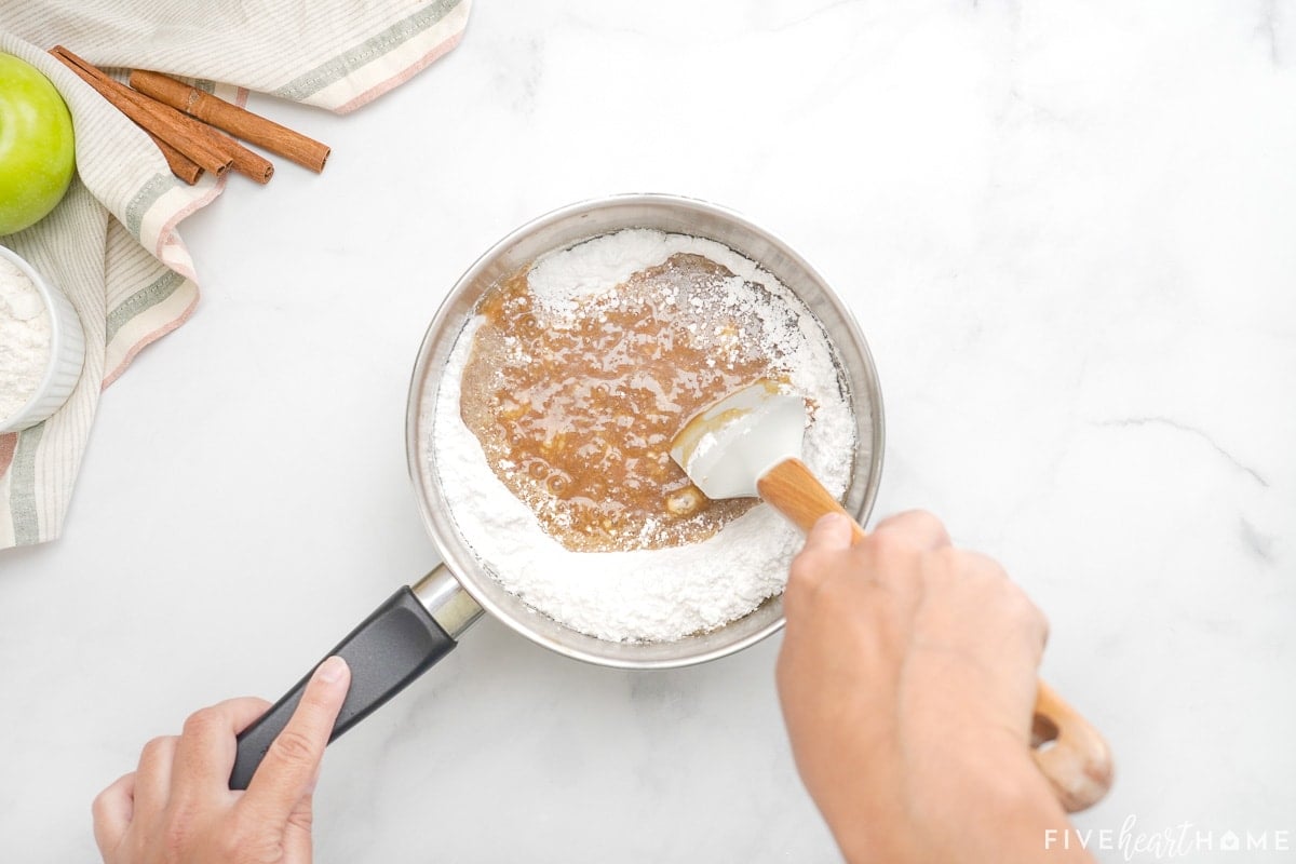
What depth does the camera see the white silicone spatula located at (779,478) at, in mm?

458 mm

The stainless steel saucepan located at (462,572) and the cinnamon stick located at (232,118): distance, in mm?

232 mm

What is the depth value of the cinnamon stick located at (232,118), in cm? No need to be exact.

53 cm

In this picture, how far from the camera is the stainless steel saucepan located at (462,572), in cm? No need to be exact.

48 cm

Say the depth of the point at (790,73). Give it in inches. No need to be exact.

21 in

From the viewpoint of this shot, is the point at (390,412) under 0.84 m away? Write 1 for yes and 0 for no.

1

